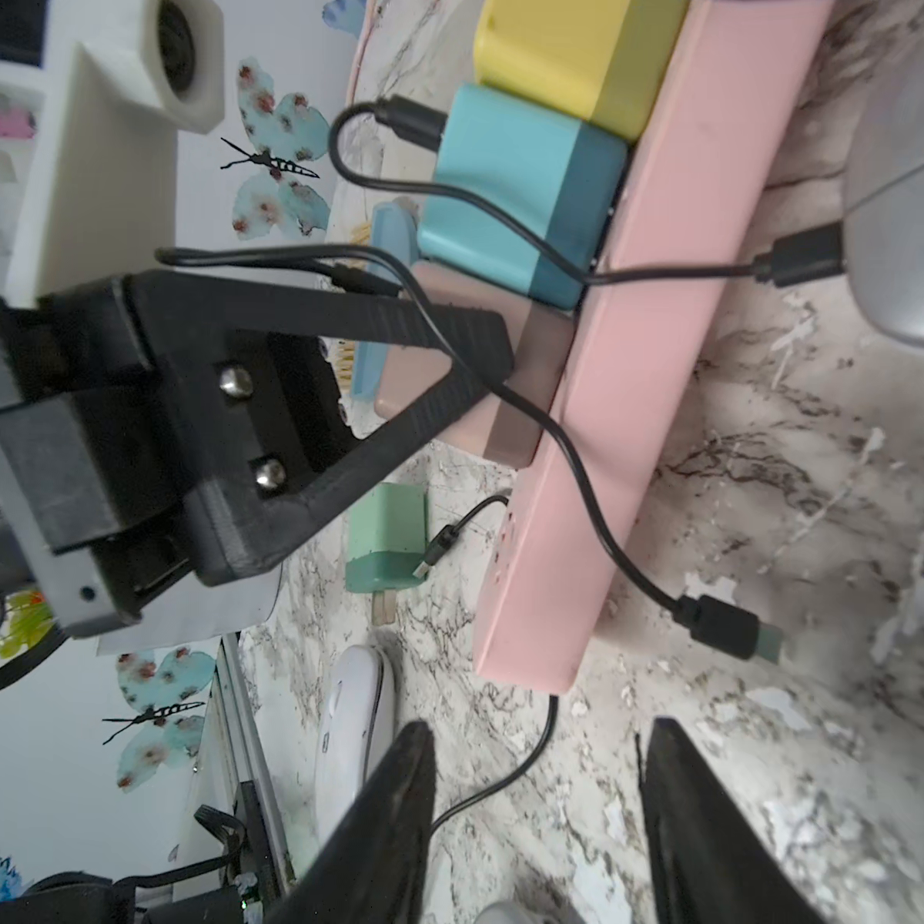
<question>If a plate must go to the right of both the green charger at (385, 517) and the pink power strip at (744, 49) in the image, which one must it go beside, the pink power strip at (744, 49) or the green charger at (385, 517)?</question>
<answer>The pink power strip</answer>
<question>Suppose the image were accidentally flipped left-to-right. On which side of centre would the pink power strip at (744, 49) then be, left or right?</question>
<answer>Left</answer>
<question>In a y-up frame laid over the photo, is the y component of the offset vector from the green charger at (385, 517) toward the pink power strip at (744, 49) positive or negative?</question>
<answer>Positive</answer>
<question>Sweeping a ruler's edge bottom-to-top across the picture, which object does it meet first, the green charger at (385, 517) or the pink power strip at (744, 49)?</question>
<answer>The green charger</answer>
